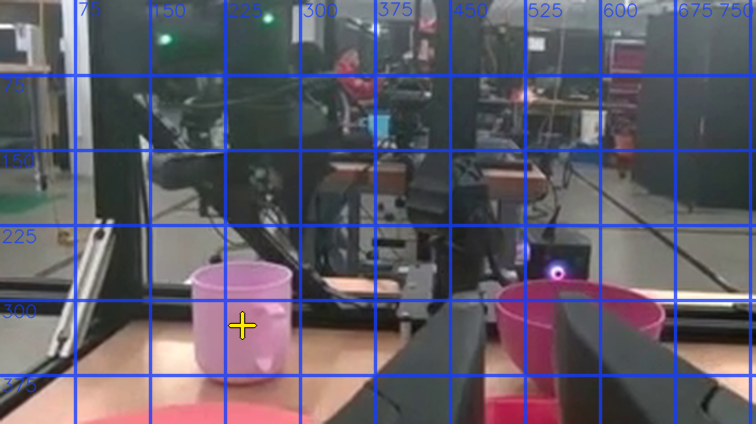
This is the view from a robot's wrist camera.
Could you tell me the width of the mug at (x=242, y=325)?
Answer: 0.083 m
